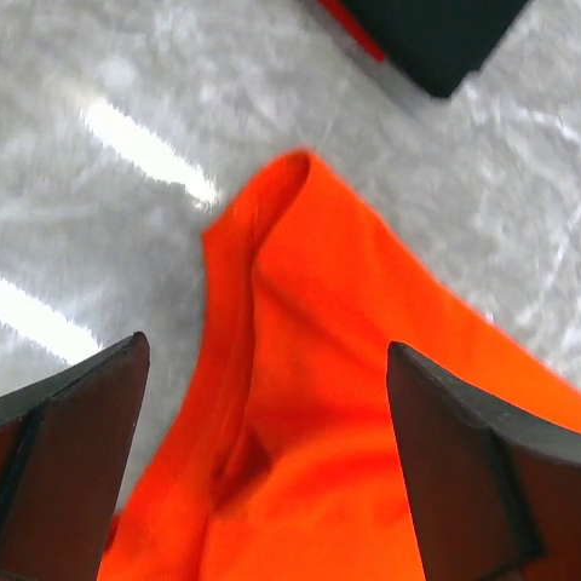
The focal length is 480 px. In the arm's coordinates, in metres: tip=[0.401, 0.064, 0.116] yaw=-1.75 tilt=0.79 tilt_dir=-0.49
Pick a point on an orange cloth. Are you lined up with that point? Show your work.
Orange cloth: pixel (271, 483)
Spot straight below the gripper: (219, 301)
Gap right in the picture ≈ 0.023 m
Gap up in the picture ≈ -0.092 m
Picture right, in the arm's axes = (cos(yaw), sin(yaw)) = (cos(-1.75), sin(-1.75)) = (-0.178, -0.984)
Picture up, in the arm's axes = (-sin(yaw), cos(yaw)) = (0.984, -0.178)
Move = gap right * picture right + gap up * picture up = 0.023 * (-0.178, -0.984) + (-0.092) * (0.984, -0.178) = (-0.095, -0.006) m
Target = tip + move = (0.401, 0.064) + (-0.095, -0.006) = (0.306, 0.058) m
Distance to move = sqrt((-0.095)^2 + (-0.006)^2) = 0.095 m
Lined up (within 0.02 m)? 0.095 >= 0.02, so no
